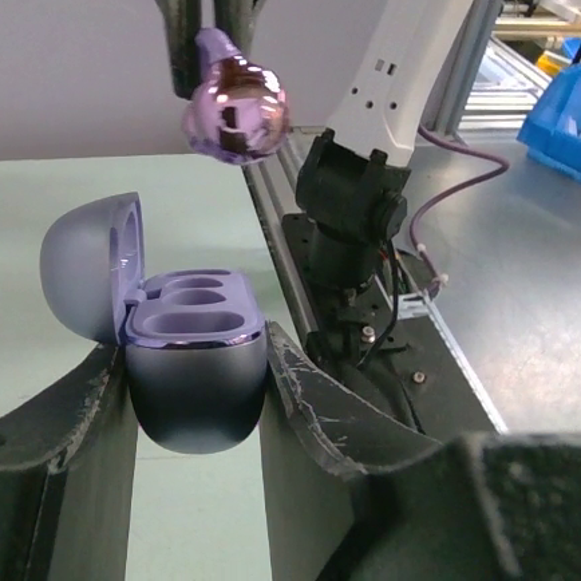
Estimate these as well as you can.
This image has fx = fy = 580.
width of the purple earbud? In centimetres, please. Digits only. 1.7
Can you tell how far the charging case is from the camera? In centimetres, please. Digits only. 11.0
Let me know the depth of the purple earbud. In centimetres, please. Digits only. 10.1
